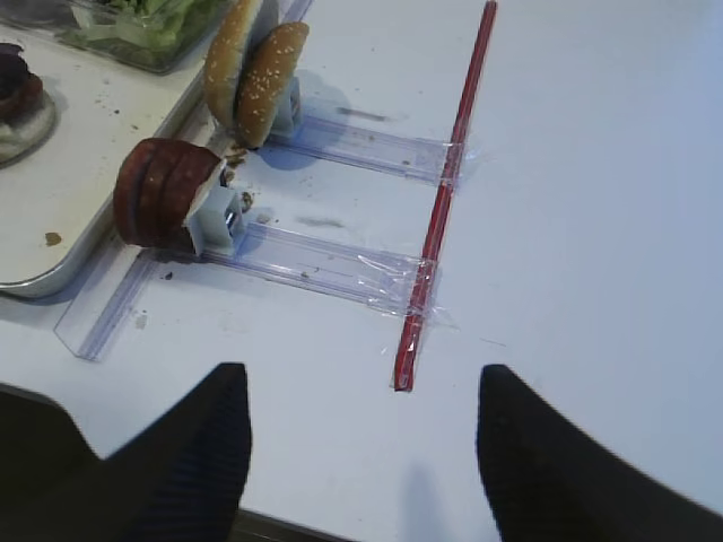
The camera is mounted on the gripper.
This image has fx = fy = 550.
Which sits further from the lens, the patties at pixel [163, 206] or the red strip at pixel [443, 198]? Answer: the red strip
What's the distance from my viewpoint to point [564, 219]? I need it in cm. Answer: 36cm
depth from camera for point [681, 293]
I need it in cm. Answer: 33cm
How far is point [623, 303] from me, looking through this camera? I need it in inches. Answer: 13in
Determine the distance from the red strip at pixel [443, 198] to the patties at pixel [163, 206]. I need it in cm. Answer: 18cm
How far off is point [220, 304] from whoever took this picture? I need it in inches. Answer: 12in
